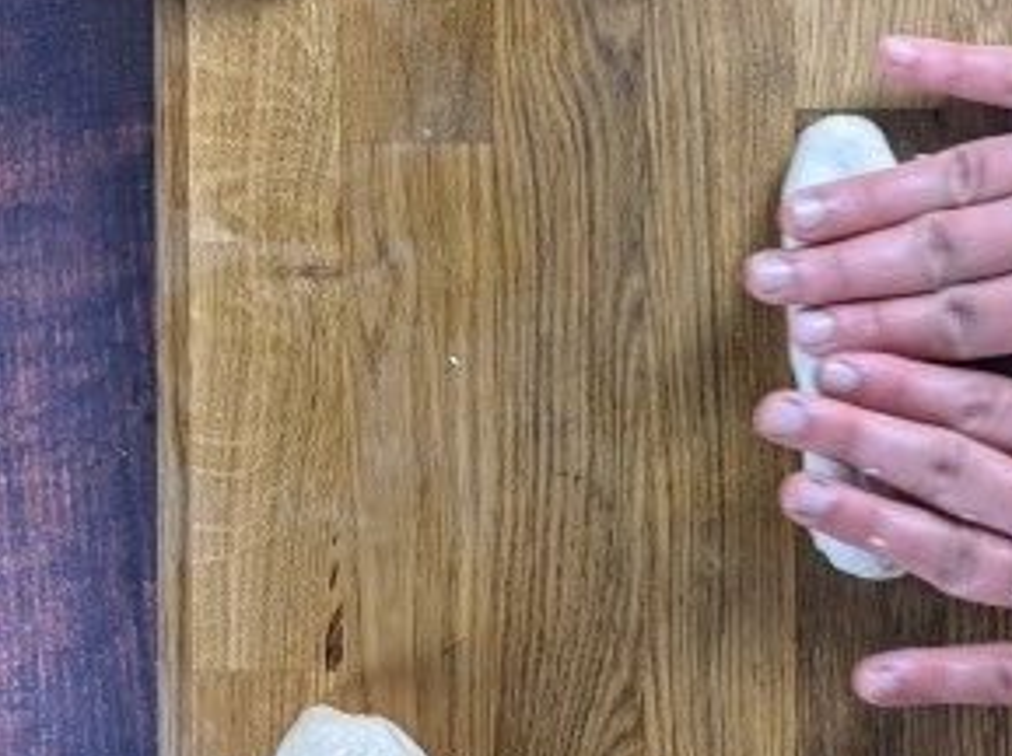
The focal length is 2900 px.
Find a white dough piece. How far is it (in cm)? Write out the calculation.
Location: (821, 169)
Edges: (831, 117), (842, 572)
Size in pixels = √((842 - 831)² + (572 - 117)²) = 455 px
True size ≈ 11.3 cm
Distance = focal length × true size / size in pixels = 2900 × 11.3 / 455 = 72.0 cm
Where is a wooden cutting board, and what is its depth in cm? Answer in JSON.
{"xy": [607, 337], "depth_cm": 73.1}
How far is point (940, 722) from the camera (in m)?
0.729
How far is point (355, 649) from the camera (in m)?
0.736
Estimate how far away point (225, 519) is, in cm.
73.6
